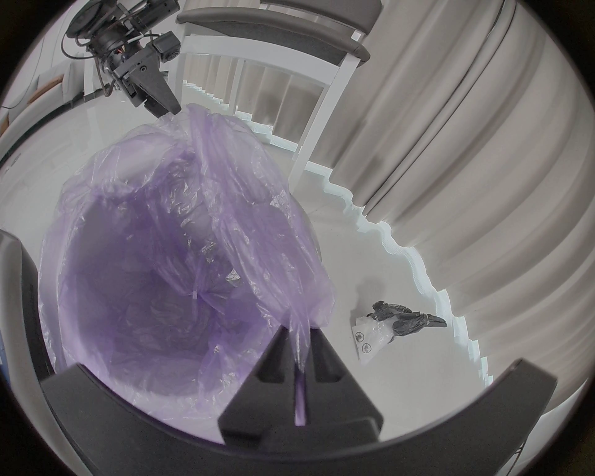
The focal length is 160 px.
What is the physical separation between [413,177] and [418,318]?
0.419 metres

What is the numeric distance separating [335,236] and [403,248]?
0.356 meters

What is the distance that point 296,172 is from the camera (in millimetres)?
368

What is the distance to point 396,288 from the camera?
0.486m

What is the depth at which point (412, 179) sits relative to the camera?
16.96 inches

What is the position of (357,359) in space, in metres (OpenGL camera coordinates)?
(0.144, -0.287, -0.310)

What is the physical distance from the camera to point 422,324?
24.5 centimetres

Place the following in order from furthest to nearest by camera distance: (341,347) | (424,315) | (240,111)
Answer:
(240,111)
(341,347)
(424,315)

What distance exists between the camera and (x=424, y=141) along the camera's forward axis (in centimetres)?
35.3

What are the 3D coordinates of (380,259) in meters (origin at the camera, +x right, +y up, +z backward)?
(0.303, -0.076, -0.540)

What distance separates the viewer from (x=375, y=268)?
19.76 inches

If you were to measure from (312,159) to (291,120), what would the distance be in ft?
0.769

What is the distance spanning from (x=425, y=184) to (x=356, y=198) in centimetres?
26.8

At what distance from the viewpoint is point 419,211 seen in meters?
0.493

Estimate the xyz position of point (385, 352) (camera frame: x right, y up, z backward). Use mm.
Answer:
(238, -304, -340)

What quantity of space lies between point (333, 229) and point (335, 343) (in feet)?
1.132

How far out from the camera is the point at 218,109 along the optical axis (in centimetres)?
81.5

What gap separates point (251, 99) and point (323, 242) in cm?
94.9

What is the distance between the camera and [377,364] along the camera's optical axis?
31.3 cm

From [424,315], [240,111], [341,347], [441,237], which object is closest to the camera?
[424,315]

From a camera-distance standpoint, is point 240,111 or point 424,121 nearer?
point 424,121

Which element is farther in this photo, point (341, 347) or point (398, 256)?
point (398, 256)

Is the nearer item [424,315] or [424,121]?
[424,315]
